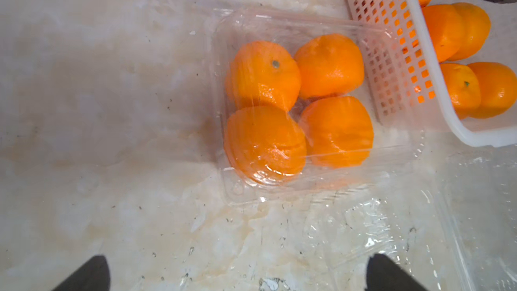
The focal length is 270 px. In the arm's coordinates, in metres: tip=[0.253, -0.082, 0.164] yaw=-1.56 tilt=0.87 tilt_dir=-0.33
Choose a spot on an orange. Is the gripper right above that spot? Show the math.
Orange: at (329, 59)
Spot straight below the gripper: (173, 240)
Offset right in the picture: about 0.128 m
Offset up in the picture: about 0.153 m
Picture right, in the arm's axes = (cos(yaw), sin(yaw)) = (cos(-1.56), sin(-1.56)) = (0.011, -1.000)
Picture up, in the arm's axes = (-sin(yaw), cos(yaw)) = (1.000, 0.011)
Move = offset right * picture right + offset up * picture up = 0.128 * (0.011, -1.000) + 0.153 * (1.000, 0.011) = (0.154, -0.126) m
New position = tip + move = (0.253, -0.082) + (0.154, -0.126) = (0.407, -0.208) m
Distance to move = sqrt(0.154^2 + (-0.126)^2) = 0.199 m
Lined up (within 0.02 m)? 0.199 >= 0.02, so no
